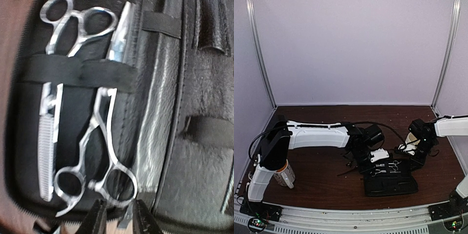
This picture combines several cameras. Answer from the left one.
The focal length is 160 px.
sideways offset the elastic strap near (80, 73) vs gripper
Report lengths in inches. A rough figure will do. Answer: About 1 in left.
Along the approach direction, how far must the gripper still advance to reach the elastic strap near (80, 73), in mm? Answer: 42 mm from the fingertips.
